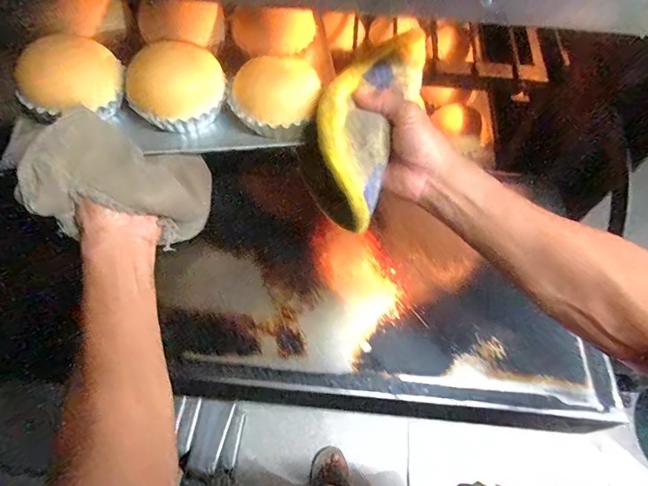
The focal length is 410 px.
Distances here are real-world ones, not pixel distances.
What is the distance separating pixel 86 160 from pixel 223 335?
209 millimetres

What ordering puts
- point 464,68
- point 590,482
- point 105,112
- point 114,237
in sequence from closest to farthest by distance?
point 114,237
point 105,112
point 464,68
point 590,482

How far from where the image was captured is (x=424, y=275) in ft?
1.544

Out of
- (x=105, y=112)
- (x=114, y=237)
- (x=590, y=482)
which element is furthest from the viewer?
(x=590, y=482)

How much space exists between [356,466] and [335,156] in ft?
3.605

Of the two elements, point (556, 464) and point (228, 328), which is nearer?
point (228, 328)

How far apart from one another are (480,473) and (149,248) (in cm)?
122.7

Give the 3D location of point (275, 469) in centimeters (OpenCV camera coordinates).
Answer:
(-14.1, 65.3, 117.1)

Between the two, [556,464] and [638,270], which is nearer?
[638,270]

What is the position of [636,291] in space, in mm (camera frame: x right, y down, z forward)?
(234, 37, 305)

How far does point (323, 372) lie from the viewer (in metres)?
0.411

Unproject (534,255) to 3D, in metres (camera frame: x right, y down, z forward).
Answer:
(0.178, 0.011, 0.345)

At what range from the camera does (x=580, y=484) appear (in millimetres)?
1152

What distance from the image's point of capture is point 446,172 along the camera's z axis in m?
0.374

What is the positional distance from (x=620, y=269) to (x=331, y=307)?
0.264 metres

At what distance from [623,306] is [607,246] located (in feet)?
0.157

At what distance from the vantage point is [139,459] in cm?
28.2

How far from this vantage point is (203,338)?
0.421 m

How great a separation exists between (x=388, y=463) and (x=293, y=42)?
1169 mm

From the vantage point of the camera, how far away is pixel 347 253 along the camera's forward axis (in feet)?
1.595

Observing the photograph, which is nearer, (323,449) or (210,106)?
(210,106)

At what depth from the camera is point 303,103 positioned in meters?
0.394

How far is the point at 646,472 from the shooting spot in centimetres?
115.8
